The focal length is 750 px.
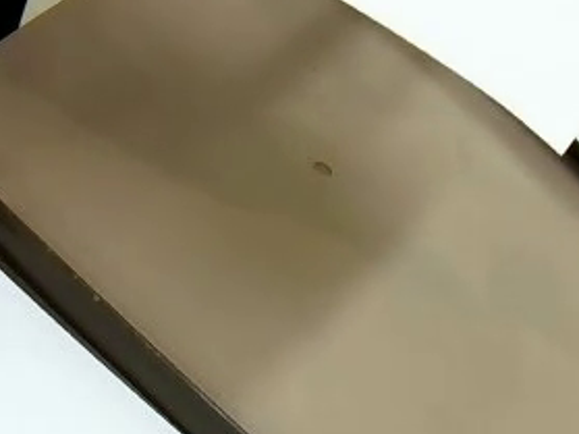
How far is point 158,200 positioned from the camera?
1.670ft

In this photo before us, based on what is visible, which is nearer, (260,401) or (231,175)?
(260,401)

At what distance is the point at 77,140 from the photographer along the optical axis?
1.662 ft

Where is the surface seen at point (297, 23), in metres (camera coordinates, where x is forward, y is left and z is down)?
(0.637, -0.008, -0.168)

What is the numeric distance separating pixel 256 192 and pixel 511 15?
22.8 centimetres

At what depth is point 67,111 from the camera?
1.687 ft

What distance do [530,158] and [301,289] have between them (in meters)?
0.287

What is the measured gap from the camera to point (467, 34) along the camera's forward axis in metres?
0.385

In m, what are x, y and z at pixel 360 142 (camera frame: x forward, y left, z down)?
(0.602, -0.057, -0.061)

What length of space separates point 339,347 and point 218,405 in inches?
3.87

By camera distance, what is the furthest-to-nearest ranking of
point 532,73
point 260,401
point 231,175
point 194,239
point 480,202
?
point 480,202 → point 231,175 → point 194,239 → point 260,401 → point 532,73

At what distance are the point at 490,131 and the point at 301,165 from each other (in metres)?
0.206

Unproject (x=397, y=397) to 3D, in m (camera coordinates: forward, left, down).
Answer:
(0.509, -0.076, 0.125)

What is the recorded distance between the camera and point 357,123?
61.0 centimetres

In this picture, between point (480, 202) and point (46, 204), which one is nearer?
point (46, 204)

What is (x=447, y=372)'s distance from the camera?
0.534m

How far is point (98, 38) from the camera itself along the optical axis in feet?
1.813

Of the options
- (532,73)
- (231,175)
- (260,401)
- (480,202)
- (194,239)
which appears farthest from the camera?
(480,202)

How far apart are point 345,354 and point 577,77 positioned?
0.788 ft

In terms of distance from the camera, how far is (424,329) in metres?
0.543

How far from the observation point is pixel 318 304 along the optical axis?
1.701 feet

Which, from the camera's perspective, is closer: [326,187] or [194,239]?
[194,239]

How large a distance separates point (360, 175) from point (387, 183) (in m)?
0.023
